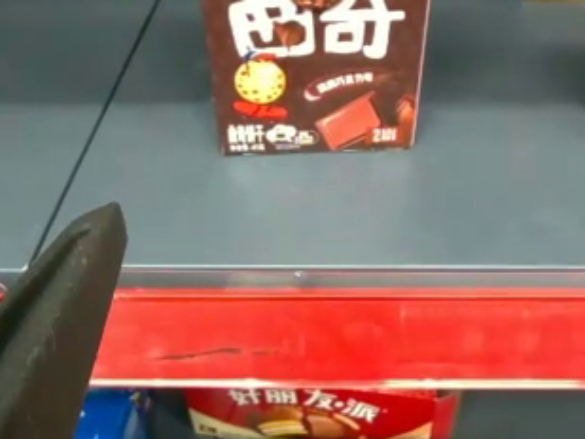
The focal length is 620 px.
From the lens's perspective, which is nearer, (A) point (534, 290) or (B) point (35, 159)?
(A) point (534, 290)

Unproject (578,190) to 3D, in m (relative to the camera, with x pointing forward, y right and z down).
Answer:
(0.264, 0.125, -0.013)

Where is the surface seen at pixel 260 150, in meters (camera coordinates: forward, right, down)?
(0.292, -0.014, -0.032)

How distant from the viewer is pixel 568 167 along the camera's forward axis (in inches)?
10.90

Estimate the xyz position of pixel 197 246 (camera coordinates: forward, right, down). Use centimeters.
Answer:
(25.0, -3.7, 1.1)

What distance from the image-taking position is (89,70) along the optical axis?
36.2 cm

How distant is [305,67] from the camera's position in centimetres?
26.7

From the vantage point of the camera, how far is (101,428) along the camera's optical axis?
0.51 metres

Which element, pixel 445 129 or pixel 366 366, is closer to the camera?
pixel 366 366

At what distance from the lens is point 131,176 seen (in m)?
0.29

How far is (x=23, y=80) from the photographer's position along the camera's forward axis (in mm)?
358

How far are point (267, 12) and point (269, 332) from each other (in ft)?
0.42

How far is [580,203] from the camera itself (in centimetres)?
25.7

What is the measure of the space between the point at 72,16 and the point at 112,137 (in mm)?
149

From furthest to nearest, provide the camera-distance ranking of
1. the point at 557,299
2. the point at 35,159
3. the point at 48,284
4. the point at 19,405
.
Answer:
the point at 35,159 > the point at 557,299 > the point at 48,284 > the point at 19,405

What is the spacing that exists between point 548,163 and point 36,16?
13.13 inches

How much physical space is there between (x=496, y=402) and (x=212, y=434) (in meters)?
0.30

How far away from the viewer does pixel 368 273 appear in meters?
0.23

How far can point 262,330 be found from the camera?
0.24 meters

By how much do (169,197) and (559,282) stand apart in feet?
0.54

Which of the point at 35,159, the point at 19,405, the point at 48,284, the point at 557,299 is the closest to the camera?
the point at 19,405

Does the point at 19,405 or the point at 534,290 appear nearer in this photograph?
the point at 19,405

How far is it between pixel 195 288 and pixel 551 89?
0.22 metres
